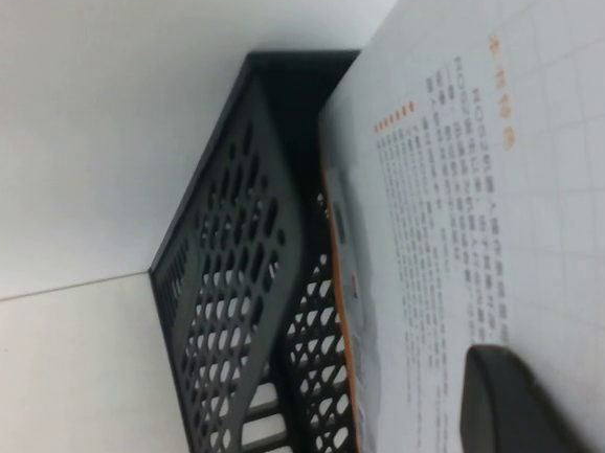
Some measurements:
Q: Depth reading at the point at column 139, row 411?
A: 475 millimetres
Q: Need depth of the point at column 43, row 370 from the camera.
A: 460 millimetres
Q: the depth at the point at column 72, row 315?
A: 486 millimetres
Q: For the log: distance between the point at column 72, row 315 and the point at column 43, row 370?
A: 46 millimetres
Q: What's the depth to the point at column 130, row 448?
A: 461 millimetres
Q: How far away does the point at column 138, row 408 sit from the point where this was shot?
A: 475 millimetres
